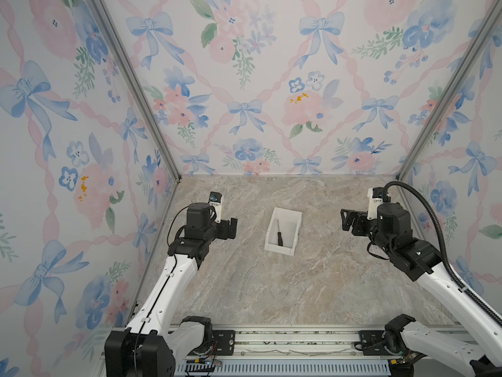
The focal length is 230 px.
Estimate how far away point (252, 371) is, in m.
0.714
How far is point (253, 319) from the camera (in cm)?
80.8
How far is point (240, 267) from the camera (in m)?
0.921
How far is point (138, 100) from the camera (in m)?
0.903
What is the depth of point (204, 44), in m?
0.801
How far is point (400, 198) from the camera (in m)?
1.155
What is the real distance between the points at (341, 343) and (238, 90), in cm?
98.1
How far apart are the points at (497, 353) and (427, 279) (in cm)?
14.4
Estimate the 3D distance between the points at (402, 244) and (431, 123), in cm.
71.1
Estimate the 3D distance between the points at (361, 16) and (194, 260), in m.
0.878
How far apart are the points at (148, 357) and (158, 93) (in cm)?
90.0
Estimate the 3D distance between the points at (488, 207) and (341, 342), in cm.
64.4
